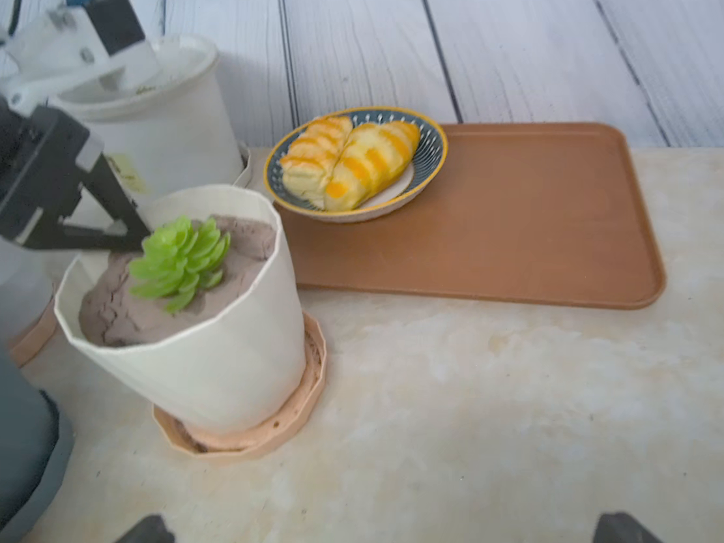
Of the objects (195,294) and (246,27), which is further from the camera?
(246,27)

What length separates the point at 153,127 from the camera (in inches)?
17.21

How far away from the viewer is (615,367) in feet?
1.00

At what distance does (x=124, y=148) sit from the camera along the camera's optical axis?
442 mm

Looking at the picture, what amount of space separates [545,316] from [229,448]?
253mm

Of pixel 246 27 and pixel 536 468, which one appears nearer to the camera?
pixel 536 468

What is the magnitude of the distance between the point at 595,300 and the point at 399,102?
31.6cm

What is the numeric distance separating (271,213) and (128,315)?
10.5 cm

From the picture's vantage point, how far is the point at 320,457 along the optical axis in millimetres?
300

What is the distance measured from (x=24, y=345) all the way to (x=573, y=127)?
57.7cm

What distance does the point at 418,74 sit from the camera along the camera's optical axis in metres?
0.50

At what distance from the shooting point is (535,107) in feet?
1.59

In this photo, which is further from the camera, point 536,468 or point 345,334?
point 345,334

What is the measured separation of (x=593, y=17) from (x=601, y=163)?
0.13m

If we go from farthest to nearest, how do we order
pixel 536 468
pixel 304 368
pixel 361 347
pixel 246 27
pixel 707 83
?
pixel 246 27
pixel 707 83
pixel 361 347
pixel 304 368
pixel 536 468

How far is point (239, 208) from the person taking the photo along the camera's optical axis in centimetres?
31.4

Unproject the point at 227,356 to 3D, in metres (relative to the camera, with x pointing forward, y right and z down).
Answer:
(0.246, -0.074, 0.044)

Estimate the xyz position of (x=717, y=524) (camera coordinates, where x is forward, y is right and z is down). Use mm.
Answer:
(235, 202, 133)

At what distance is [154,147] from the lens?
17.68 inches

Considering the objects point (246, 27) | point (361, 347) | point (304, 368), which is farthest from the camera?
point (246, 27)

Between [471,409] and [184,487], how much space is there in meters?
0.20

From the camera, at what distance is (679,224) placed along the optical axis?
15.12 inches

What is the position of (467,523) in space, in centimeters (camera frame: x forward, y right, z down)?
(25.8, 6.4, 14.0)
